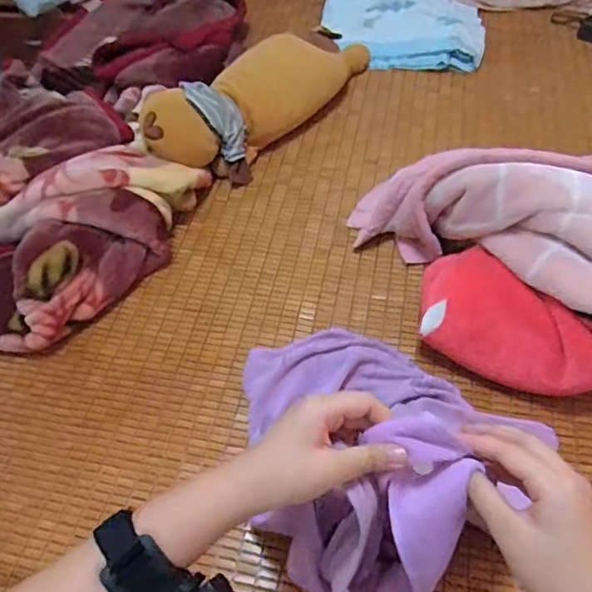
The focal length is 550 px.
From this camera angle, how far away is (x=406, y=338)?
1009 millimetres

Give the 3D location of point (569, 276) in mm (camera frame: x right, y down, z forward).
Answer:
(418, -30, 847)

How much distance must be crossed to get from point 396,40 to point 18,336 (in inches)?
49.29

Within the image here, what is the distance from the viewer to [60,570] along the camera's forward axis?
0.326 metres

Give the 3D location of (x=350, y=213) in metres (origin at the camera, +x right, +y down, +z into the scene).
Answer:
(0.118, -0.180, 1.201)

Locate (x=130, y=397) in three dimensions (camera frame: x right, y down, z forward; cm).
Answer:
(-28.6, 17.6, 95.8)

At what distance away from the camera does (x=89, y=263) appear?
1.020m

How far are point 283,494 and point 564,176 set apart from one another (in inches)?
30.10

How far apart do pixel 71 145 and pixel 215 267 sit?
42.5cm

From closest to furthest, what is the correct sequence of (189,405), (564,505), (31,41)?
(564,505)
(189,405)
(31,41)

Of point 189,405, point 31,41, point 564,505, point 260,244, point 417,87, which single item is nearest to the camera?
point 564,505

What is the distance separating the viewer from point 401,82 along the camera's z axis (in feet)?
5.001

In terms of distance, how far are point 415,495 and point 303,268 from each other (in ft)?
2.554

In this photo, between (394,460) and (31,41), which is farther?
(31,41)

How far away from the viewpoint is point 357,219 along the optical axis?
1172 millimetres

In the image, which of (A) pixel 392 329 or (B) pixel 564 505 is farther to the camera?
(A) pixel 392 329

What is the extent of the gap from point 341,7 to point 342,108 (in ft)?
1.576

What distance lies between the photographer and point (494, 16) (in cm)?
173.7

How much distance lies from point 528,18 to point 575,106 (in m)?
0.481

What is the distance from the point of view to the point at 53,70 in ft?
5.089

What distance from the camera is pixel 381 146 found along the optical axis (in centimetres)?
135.0

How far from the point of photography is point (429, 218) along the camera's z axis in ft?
3.384

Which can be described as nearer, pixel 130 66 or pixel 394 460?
pixel 394 460
